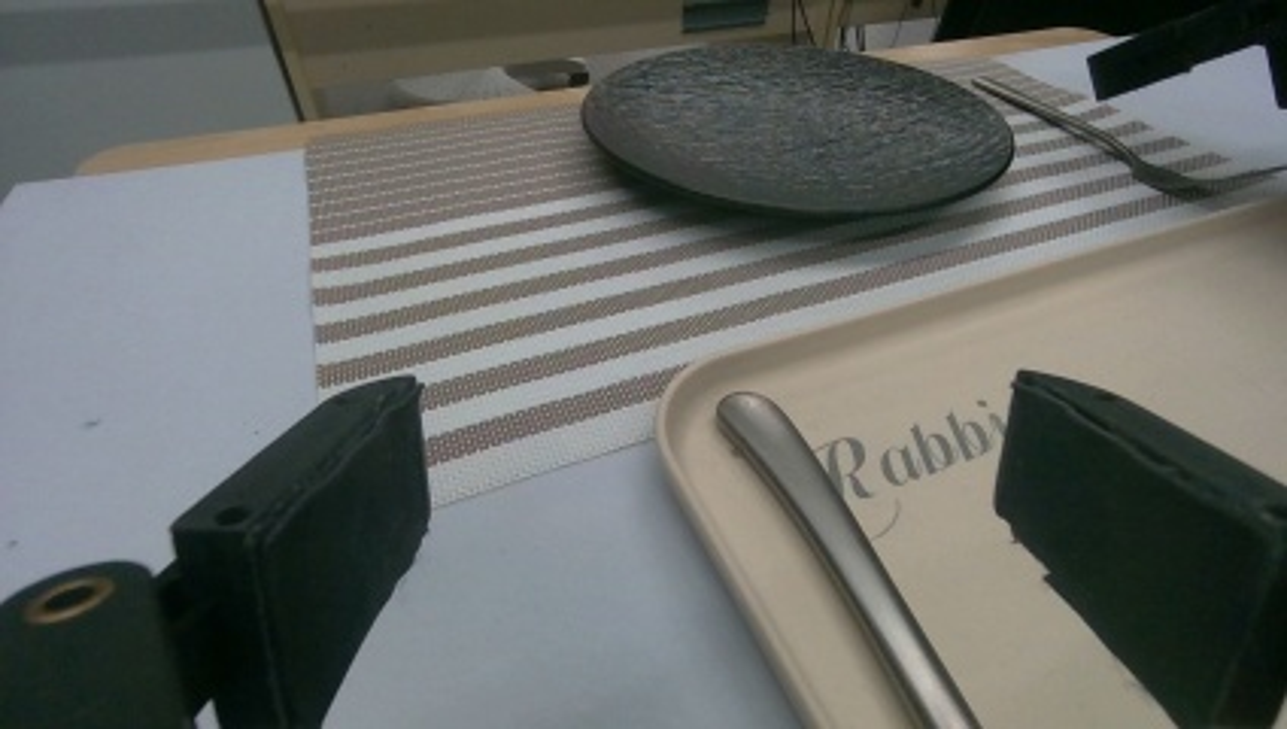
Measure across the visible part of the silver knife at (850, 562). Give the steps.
Physical size ≈ 1.2 cm
Edge pixels: (831, 575), (872, 549)
Size in pixels = √((872 − 831)² + (575 − 549)²) = 49 px
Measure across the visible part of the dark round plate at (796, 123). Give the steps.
Physical size ≈ 20.0 cm
Edge pixels: (580, 116), (1013, 147)
Size in pixels = √((1013 − 580)² + (147 − 116)²) = 434 px
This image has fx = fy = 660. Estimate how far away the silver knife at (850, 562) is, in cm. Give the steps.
Distance from the camera = focal length × physical size / size in pixels = 660 × 1.2 / 49 = 16.2 cm
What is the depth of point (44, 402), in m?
0.201
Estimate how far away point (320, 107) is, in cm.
125.5
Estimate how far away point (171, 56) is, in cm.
107.9
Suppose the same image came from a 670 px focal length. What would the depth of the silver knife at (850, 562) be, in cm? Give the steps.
Distance from the camera = focal length × physical size / size in pixels = 670 × 1.2 / 49 = 16.4 cm
